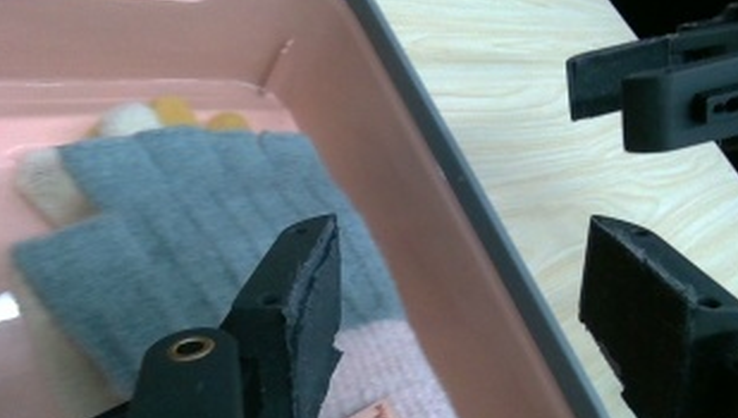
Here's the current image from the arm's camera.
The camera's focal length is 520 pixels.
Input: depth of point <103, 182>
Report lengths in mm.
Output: Its depth is about 171 millimetres.
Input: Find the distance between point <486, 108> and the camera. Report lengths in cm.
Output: Roughly 40.1 centimetres.
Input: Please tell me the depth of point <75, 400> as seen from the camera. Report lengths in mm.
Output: The camera is 190 millimetres from point <75, 400>.
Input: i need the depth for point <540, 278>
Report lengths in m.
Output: That's 0.330 metres.
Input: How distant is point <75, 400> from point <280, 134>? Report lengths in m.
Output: Best guess: 0.124 metres.
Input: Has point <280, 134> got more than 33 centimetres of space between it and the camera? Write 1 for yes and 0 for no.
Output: 0
